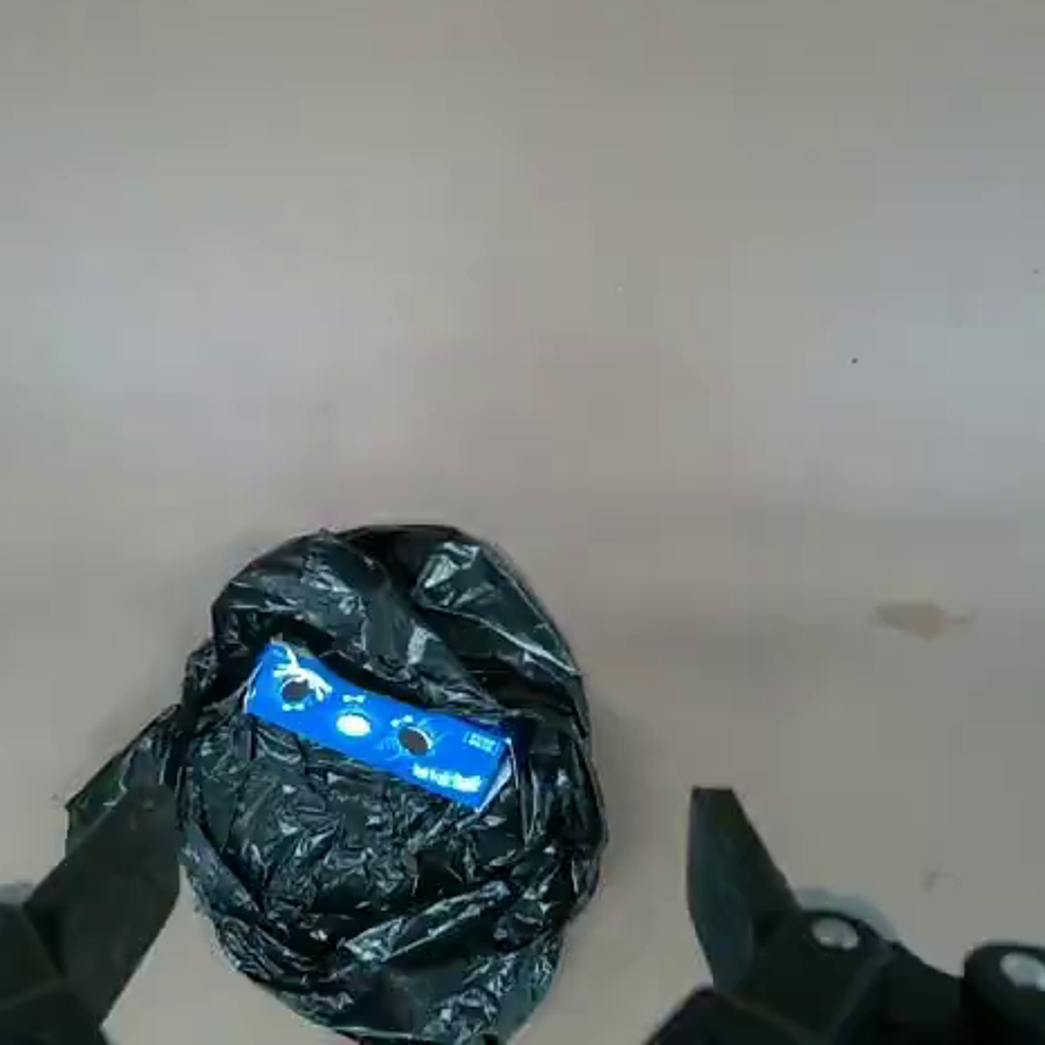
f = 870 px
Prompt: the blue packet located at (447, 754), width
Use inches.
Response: 1.9 in

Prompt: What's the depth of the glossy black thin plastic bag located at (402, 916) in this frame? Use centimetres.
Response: Around 64.3 cm.

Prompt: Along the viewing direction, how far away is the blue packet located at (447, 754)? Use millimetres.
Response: About 583 mm from the camera.

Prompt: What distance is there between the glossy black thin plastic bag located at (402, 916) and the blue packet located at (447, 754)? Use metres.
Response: The distance is about 0.154 m.

